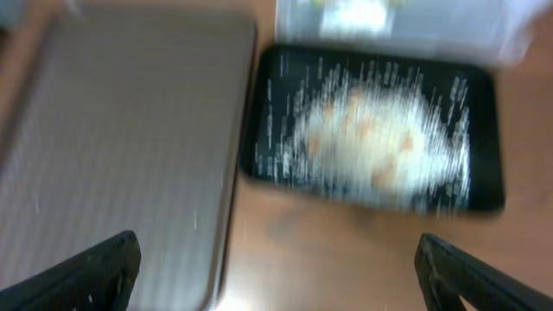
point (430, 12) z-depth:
38.0 cm
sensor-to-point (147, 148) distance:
34.3 cm
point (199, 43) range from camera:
38.3 cm
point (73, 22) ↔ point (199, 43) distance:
19.0 cm
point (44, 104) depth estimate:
36.5 cm
